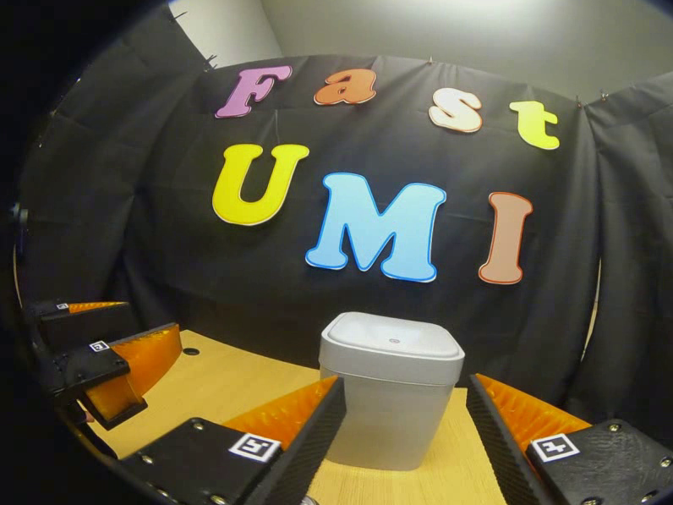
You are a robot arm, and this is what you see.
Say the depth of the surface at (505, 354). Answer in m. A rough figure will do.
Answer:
The camera is 0.68 m from the surface at (505, 354).
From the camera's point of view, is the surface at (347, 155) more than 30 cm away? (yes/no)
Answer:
yes
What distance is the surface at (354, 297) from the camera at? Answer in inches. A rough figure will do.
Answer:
That's 29 in.
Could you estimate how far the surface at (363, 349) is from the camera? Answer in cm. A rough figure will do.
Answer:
Approximately 32 cm.
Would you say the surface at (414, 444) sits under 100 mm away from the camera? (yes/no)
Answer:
no
